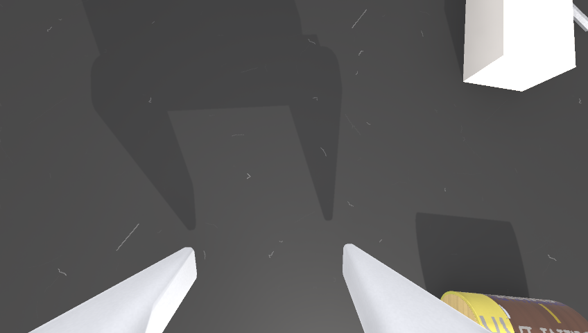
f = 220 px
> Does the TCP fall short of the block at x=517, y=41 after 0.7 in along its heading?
Yes
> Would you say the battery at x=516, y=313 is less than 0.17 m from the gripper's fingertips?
Yes
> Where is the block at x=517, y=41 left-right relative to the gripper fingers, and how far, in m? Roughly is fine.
0.12 m to the right
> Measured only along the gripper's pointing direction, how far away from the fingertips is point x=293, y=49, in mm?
Roughly 53 mm
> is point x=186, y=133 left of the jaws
Yes
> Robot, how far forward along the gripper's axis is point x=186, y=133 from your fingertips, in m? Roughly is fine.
Roughly 0.03 m
